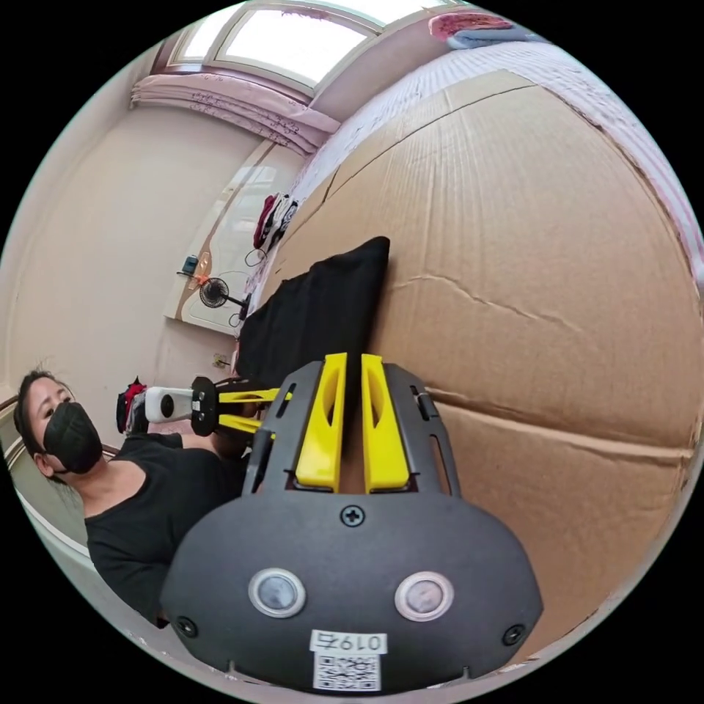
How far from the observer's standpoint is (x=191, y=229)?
2723 millimetres

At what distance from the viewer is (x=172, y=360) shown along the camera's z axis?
2.97 m

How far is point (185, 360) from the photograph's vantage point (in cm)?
311.5

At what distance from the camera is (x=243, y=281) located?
3.25 meters

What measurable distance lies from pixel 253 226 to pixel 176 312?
7.014 ft

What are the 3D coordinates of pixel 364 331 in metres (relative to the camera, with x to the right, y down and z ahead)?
(0.038, -0.066, 0.457)

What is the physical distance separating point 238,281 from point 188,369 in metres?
1.88

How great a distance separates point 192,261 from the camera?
106.04 inches

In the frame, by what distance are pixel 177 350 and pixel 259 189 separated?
369.3cm

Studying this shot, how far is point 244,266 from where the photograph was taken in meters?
3.24

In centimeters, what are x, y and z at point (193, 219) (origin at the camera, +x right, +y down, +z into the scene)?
(-295.5, -269.5, 271.7)

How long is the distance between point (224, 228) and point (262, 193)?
119.5 cm

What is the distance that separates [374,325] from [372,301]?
55 millimetres

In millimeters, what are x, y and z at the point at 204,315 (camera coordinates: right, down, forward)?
(-2432, -757, 2941)

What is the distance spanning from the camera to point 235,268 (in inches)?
124.16

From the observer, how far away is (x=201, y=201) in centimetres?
272.9

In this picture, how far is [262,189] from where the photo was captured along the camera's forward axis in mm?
3291

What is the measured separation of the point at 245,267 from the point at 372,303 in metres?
3.72
